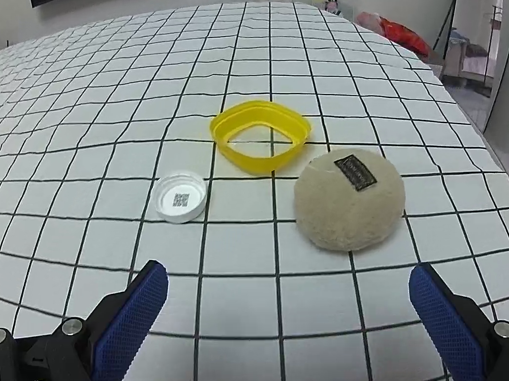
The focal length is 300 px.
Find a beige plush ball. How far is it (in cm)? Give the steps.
Pixel: (348, 192)
Edge pixels: (349, 149), (349, 250)
Size in the image = 250 − 149 = 101 px
Real size ≈ 6.2 cm
Distance = focal length × real size ÷ size in the image = 300 × 6.2 ÷ 101 = 18.4 cm
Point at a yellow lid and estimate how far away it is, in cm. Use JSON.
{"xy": [243, 116], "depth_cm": 25.6}
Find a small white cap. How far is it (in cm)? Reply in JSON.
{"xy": [179, 197], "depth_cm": 20.8}
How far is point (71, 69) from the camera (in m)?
0.350
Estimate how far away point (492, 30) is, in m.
2.301
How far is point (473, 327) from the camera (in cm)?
6.6
